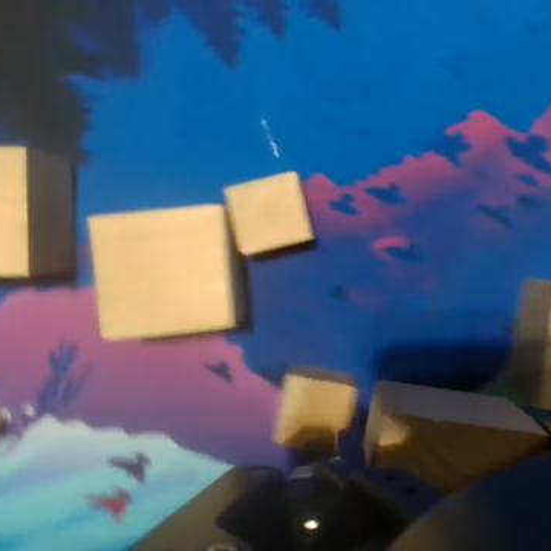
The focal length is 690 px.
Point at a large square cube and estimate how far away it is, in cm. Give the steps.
Pixel: (166, 262)
Edge pixels: (95, 279), (239, 265)
Span in the image = √((239 − 95)² + (279 − 265)²) = 145 px
Physical span ≈ 5.4 cm
Depth = focal length × physical span / span in the image = 690 × 5.4 / 145 = 25.7 cm
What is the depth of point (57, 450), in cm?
31.8
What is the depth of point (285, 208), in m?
0.281
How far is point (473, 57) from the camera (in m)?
0.307
